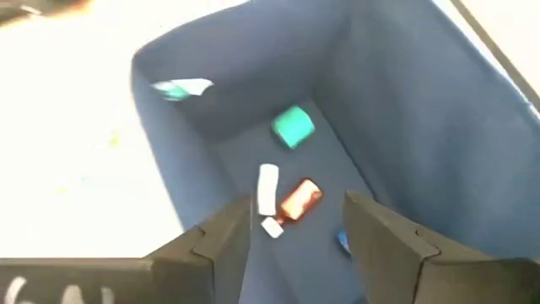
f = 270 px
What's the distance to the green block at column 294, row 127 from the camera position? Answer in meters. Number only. 0.444
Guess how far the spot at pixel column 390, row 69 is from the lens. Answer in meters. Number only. 0.316
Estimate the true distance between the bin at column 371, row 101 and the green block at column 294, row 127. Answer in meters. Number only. 0.126
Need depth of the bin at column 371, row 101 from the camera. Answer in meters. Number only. 0.370
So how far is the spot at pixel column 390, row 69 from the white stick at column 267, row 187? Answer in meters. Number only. 0.249
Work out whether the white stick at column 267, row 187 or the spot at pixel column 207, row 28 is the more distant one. white stick at column 267, row 187
